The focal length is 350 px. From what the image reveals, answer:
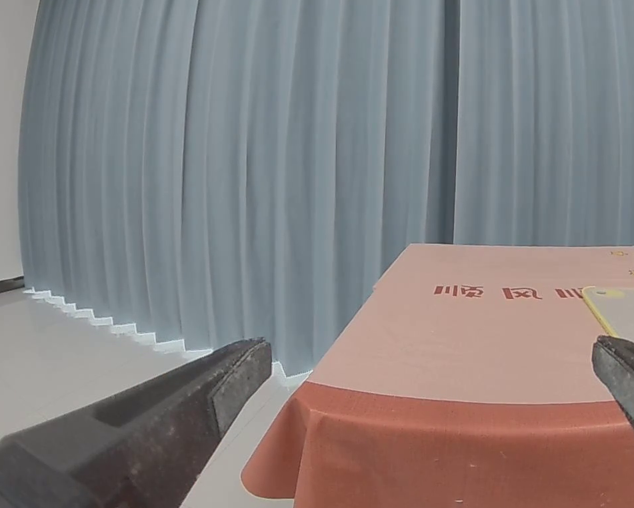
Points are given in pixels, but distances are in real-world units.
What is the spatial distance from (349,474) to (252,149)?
1396 millimetres

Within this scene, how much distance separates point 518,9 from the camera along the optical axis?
90.0 centimetres

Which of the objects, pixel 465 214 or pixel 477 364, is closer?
pixel 477 364

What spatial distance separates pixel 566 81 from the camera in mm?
897

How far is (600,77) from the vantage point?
2.799ft

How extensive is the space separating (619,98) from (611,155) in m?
0.218

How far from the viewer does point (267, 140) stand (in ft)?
4.687

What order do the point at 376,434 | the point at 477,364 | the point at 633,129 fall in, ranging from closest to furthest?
the point at 376,434, the point at 477,364, the point at 633,129

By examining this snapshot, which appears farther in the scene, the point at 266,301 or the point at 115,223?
the point at 115,223

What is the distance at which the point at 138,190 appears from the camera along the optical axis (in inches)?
69.37

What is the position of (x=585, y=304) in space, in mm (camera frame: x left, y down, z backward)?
(-311, 77, -340)

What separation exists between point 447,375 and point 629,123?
1.274m

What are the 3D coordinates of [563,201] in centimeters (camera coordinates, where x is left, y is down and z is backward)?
(-85.4, -15.4, -101.1)

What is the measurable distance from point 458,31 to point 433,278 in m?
1.009

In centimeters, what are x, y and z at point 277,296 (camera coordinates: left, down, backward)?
(16.7, 18.1, -153.3)

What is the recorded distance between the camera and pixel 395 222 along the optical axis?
49.52 inches

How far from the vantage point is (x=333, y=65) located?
1.230 meters

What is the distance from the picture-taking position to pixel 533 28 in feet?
3.040

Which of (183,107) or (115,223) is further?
(115,223)

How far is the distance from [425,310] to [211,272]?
55.20 inches

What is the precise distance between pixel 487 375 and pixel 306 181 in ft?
4.038

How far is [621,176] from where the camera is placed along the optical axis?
89.6cm

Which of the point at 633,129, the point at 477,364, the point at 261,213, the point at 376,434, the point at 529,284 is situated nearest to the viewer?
the point at 376,434
